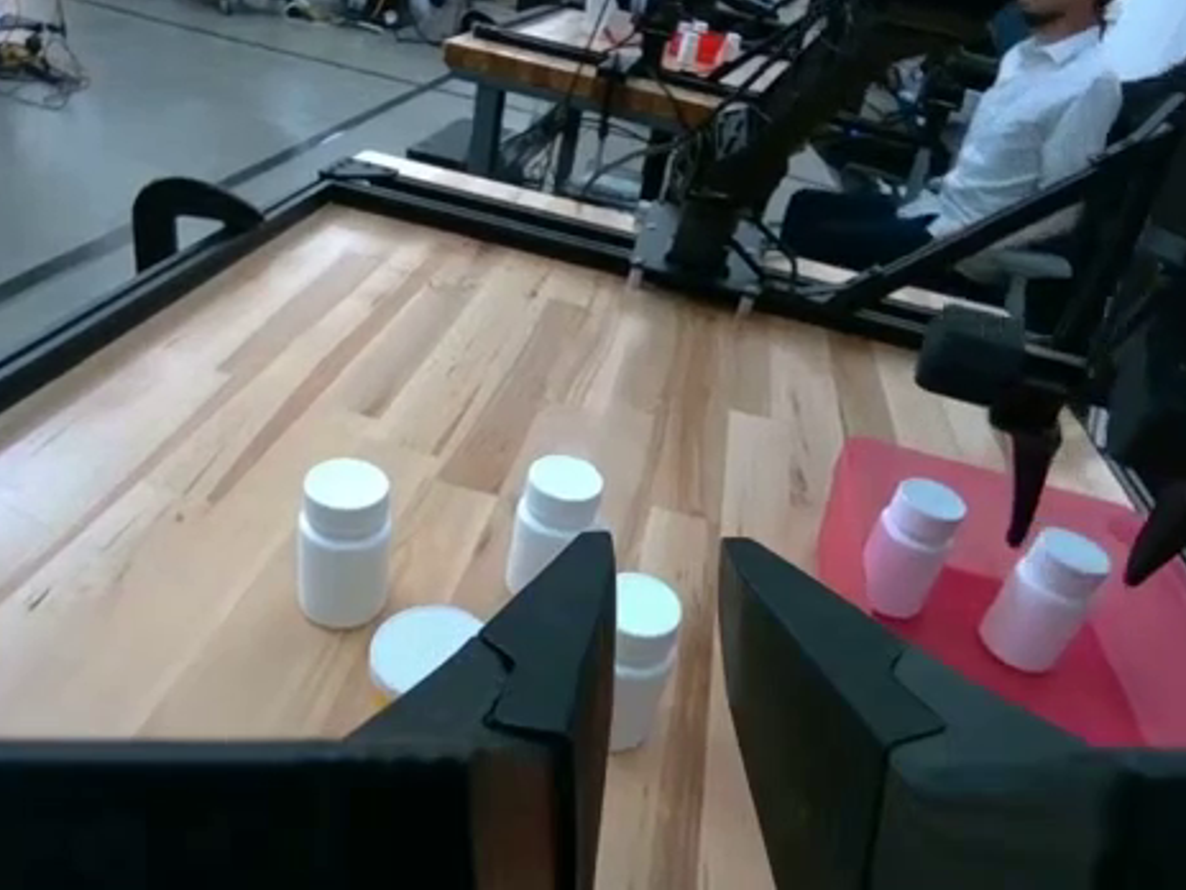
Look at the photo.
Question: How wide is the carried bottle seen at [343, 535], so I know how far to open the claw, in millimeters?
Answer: 38 millimeters

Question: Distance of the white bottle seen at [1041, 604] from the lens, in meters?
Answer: 0.420 meters

